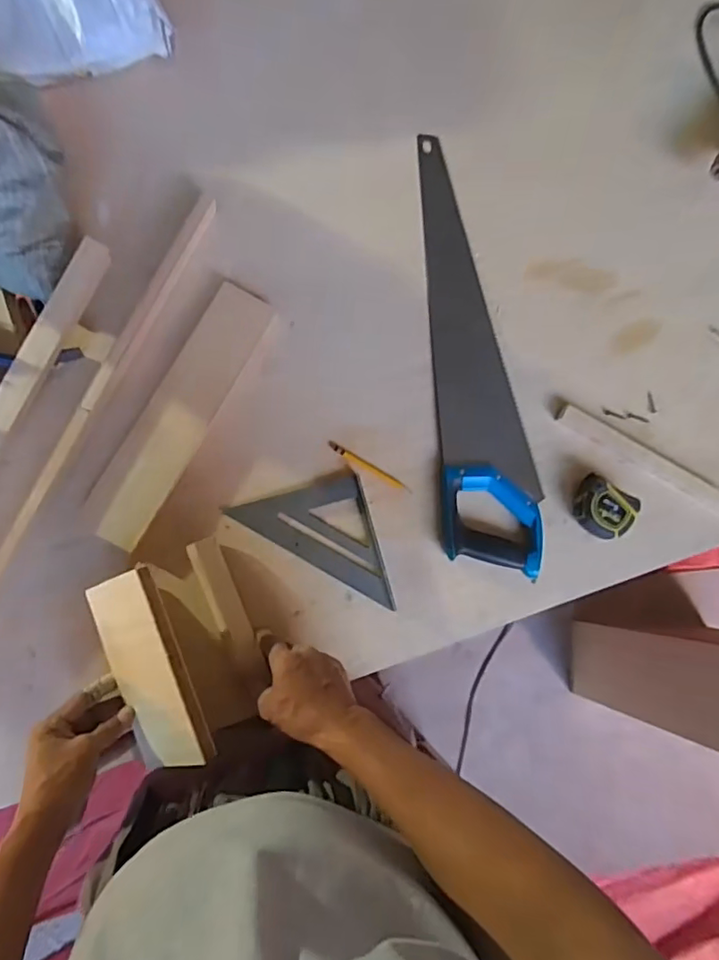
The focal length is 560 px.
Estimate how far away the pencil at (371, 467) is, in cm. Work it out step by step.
Edges: (327, 443), (405, 489)
Physical span across the view ≈ 12.0 cm
Span in pixels = √((405 − 327)² + (489 − 443)²) = 91 px
Distance = focal length × physical span / span in pixels = 560 × 12.0 / 91 = 73.8 cm
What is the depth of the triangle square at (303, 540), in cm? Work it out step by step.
Edges: (223, 511), (396, 609)
Physical span across the view ≈ 25.7 cm
Span in pixels = √((396 − 223)² + (609 − 511)²) = 199 px
Distance = focal length × physical span / span in pixels = 560 × 25.7 / 199 = 72.3 cm
